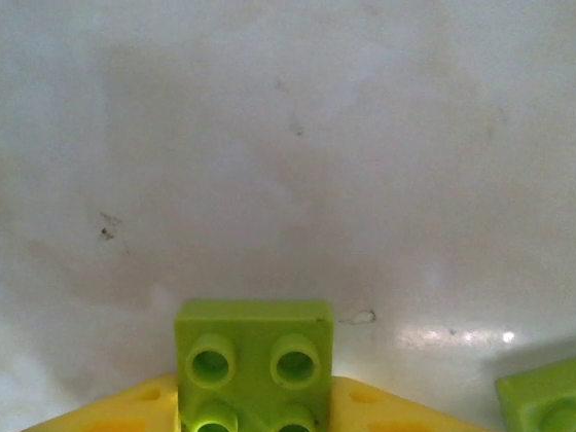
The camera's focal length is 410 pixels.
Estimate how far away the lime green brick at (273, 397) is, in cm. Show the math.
Actual span ≈ 3.0 cm
Edges: (179, 397), (329, 397)
Span in the image = 329 - 179 = 150 px
Depth = focal length × actual span / span in the image = 410 × 3.0 / 150 = 8.2 cm
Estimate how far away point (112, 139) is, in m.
0.08
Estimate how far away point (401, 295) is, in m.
0.09
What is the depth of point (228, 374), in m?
0.08
